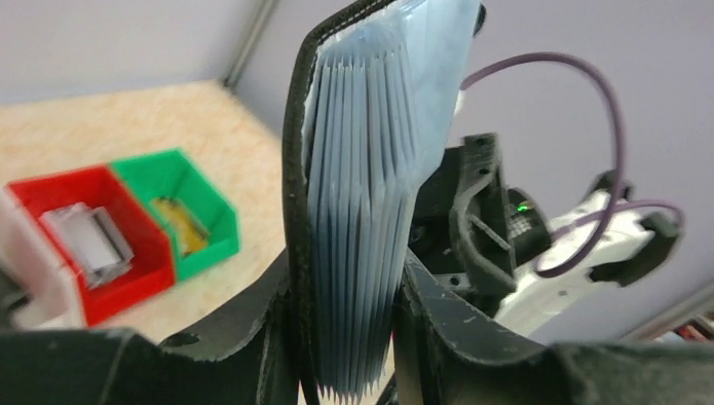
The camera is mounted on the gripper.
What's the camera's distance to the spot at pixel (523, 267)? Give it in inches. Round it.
Approximately 16 inches.
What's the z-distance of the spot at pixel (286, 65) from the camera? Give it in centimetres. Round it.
102 centimetres or so.
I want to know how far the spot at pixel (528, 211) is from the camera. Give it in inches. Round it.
Maybe 13 inches.
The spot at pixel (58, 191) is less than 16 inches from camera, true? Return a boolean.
false
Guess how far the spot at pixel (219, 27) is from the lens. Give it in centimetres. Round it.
I'd estimate 93 centimetres.
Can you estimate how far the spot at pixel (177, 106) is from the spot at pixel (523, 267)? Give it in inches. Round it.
Estimated: 29 inches.
